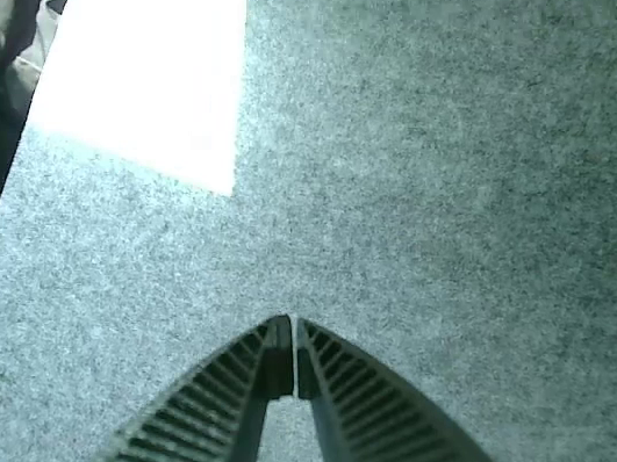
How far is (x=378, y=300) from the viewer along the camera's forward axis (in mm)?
273

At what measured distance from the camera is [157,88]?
1.001 feet

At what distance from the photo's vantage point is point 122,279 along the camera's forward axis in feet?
0.995

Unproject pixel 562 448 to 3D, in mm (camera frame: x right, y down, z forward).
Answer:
(121, 104, 251)

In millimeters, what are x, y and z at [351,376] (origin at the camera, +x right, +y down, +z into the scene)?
(9, 30, 107)

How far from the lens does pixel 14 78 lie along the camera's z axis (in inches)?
14.84

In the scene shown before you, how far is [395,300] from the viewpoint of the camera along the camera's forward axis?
0.271m

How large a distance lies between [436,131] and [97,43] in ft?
0.668

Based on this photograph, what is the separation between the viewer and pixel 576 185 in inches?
10.11

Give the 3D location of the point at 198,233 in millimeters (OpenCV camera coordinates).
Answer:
(-62, 2, 295)

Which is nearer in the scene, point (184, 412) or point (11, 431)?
point (184, 412)

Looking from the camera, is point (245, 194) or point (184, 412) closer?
point (184, 412)

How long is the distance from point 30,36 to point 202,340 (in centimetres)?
23.5

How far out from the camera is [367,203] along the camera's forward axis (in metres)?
0.276

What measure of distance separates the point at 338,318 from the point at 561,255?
0.114m

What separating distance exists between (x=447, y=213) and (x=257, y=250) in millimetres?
103

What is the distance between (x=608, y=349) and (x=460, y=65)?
0.156m

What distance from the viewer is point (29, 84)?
376 mm

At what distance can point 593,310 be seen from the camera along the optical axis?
25.3 centimetres

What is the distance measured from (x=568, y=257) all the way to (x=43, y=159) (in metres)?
0.296
